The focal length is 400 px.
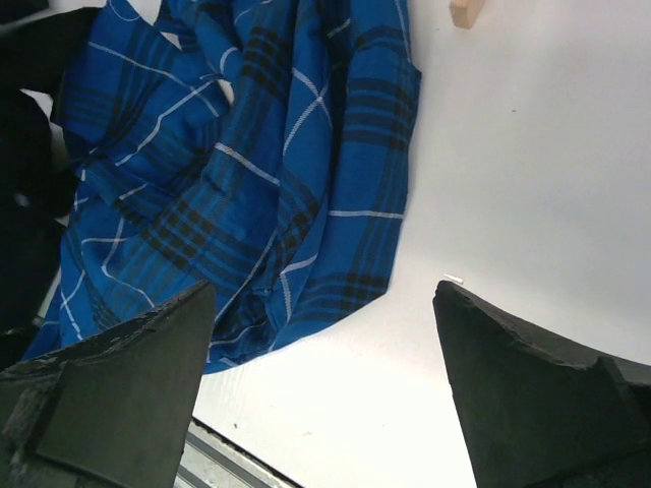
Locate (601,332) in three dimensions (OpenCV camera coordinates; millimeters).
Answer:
(153, 50, 221)

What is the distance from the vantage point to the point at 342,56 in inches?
10.26

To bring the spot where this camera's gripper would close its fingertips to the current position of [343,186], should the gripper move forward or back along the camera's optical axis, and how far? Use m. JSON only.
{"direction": "forward", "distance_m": 0.095}

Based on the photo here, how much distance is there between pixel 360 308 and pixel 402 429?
84 mm

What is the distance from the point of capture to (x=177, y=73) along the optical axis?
369mm

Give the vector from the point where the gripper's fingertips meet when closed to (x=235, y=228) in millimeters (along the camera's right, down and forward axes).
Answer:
(-56, -27, 96)

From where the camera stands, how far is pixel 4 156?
1.146 feet

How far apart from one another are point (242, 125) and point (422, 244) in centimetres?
13.9

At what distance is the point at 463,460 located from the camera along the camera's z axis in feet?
0.80

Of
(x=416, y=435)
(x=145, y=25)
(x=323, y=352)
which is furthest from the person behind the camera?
(x=145, y=25)

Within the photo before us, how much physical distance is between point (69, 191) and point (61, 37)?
14.7cm

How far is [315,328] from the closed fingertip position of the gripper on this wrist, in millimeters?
133

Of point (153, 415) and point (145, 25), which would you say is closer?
point (153, 415)

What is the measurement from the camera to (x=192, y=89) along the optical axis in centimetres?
35.8

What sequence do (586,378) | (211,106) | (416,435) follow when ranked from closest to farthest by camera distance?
(586,378) < (416,435) < (211,106)

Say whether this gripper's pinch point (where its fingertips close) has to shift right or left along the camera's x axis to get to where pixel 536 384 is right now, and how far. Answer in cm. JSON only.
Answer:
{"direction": "right", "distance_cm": 4.3}

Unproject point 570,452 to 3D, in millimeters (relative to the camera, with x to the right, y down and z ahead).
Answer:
(42, 36, 69)

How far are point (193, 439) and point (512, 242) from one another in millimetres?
301

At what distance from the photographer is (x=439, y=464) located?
0.25 m

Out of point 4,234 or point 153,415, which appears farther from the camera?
point 4,234

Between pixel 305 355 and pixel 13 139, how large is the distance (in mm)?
327

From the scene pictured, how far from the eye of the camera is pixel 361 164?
24.7cm

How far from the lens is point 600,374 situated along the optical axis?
65 millimetres

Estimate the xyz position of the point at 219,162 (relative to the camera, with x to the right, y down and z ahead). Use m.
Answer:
(-0.065, -0.049, 0.235)

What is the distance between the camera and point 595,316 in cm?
22.3

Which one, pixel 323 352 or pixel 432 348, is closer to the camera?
pixel 432 348

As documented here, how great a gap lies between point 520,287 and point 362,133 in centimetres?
13.5
